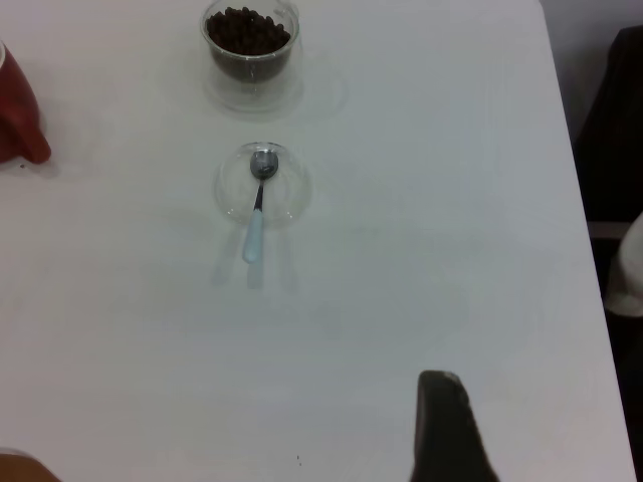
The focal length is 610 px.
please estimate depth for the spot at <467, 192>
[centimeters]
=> 57.3 cm
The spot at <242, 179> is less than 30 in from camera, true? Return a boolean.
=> true
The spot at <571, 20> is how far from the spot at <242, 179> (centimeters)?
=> 56.4 cm
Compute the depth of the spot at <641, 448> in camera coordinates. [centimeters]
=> 70.0 cm
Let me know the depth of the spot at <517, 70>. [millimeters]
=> 660 mm
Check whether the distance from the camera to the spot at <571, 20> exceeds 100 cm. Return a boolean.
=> false
